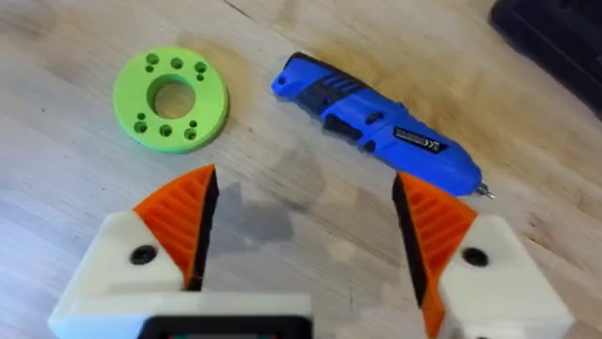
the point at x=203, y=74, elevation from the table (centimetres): 2
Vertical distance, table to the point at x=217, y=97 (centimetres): 2
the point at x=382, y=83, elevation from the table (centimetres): 0
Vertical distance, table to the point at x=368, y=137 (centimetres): 4
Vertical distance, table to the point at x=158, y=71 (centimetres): 2
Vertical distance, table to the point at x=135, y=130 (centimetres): 2
